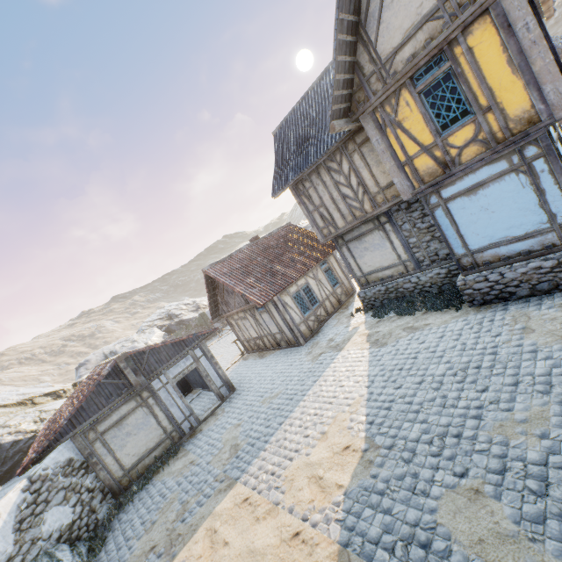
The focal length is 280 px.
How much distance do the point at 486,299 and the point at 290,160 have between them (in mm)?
9261

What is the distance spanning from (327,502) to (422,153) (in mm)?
9107

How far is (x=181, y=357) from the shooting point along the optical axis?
1276 centimetres

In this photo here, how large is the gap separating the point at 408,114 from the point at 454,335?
21.2ft

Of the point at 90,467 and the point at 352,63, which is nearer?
the point at 352,63

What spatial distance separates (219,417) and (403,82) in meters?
13.5

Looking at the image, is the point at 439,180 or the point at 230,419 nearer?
the point at 439,180

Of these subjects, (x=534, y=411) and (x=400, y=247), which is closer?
(x=534, y=411)

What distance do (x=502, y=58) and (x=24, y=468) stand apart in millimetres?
17358

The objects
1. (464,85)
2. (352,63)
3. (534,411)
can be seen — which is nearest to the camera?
(534,411)

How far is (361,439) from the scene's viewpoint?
21.7ft

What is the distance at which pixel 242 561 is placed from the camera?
549cm

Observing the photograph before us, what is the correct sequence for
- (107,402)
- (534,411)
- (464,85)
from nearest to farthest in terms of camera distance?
(534,411) → (464,85) → (107,402)

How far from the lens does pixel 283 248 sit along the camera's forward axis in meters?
17.4

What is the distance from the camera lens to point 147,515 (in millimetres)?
8609

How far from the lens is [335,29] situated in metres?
7.14

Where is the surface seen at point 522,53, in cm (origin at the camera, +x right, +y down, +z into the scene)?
(524, -495, 611)

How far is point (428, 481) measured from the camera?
4.90m

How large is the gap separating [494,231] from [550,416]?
16.6 ft

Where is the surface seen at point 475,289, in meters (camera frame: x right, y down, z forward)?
(6.00, 0.26, 8.66)

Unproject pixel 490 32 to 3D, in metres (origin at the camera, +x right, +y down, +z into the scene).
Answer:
(4.68, -5.57, 6.29)

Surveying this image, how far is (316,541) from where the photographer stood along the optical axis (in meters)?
5.05

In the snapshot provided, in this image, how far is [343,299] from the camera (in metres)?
16.9
